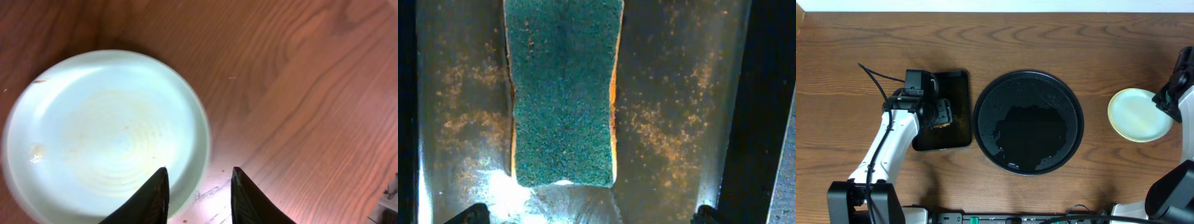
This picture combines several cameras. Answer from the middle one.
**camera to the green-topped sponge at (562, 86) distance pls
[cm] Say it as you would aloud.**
Thirteen centimetres.

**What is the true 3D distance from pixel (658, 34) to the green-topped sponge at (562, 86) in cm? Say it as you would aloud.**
Seven centimetres.

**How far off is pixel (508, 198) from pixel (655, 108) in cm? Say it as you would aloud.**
Ten centimetres.

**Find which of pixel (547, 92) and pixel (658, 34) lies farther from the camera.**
Pixel (658, 34).

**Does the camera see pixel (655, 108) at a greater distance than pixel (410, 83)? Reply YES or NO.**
YES.

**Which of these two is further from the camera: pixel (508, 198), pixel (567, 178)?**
Pixel (508, 198).

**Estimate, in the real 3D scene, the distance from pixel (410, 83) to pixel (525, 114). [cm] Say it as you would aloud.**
Six centimetres.

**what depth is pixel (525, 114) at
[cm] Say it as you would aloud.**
Thirteen centimetres.

